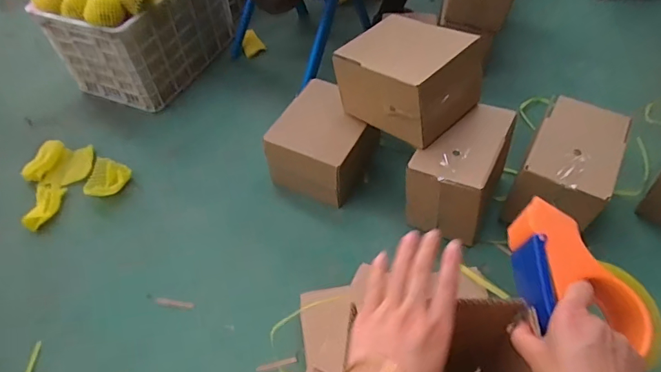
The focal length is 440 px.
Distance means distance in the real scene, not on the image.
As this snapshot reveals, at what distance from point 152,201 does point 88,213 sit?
16.1cm

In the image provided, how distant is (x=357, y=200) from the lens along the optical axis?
1.09m

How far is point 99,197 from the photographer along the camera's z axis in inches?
45.34

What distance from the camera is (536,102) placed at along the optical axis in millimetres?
1277

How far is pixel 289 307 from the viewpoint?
0.94m

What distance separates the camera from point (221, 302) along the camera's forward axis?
0.96 metres

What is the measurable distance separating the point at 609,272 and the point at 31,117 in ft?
5.02

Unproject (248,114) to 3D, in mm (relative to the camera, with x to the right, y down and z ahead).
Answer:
(-255, -221, 1369)

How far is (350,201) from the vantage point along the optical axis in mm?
1099

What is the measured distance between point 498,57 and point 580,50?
255 millimetres

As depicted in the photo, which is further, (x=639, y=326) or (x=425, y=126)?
(x=425, y=126)

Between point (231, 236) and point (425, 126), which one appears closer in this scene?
point (425, 126)

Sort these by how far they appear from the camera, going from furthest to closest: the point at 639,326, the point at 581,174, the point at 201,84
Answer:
the point at 201,84 > the point at 581,174 > the point at 639,326

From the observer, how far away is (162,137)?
1.35 metres

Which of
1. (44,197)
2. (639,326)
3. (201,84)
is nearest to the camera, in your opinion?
(639,326)

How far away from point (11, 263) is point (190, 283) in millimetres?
458

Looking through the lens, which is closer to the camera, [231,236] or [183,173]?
[231,236]

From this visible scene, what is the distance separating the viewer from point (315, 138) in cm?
103.4

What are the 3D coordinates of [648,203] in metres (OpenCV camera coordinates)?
(0.702, 0.038, 0.977)

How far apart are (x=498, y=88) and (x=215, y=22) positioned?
933 millimetres

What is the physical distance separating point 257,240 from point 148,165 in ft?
1.38

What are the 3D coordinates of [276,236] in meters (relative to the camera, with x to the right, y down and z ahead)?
(-0.131, 0.123, 1.072)

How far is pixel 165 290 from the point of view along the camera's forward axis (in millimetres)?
987
